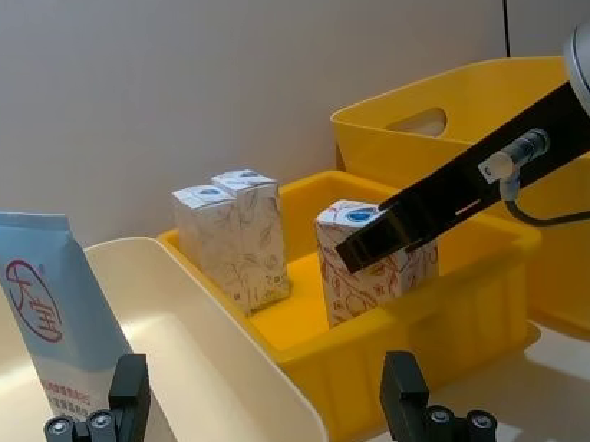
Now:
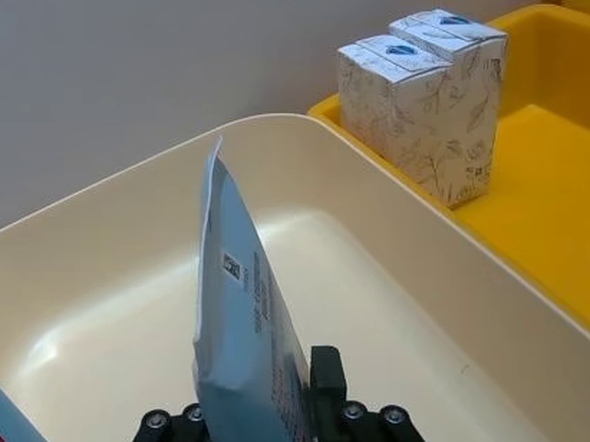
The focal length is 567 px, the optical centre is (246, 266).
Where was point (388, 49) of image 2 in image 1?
[201, 191]
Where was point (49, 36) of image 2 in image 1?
out of view
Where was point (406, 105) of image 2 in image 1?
[205, 225]
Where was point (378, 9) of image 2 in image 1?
[205, 166]
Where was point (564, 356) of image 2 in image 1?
[250, 362]
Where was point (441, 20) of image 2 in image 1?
[241, 174]
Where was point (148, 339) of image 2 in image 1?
[17, 406]
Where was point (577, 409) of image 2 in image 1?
[263, 401]
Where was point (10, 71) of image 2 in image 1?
out of view
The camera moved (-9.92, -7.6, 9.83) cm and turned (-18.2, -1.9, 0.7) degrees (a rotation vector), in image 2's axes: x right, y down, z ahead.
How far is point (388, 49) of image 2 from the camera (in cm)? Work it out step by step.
In image 1: (201, 191)
Lens distortion: small
With the camera's turn undone = (201, 191) rotated by (18.2, 1.9, -0.7) degrees = (214, -6)
Shift in x = 214 - 388 = -174 px
Pixels from centre = 214 - 246 = -32 px
Depth = (focal length * move right - pixels from centre * move ahead) / shift = (567 * (-9.92) - (-32) * 9.83) / (-174) = (-5624.64 - (-314.56)) / (-174) = -5310.08 / (-174) = 30.5 cm
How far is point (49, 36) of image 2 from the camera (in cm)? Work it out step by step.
In image 1: out of view, so can't triangulate
Depth: about 28.8 cm
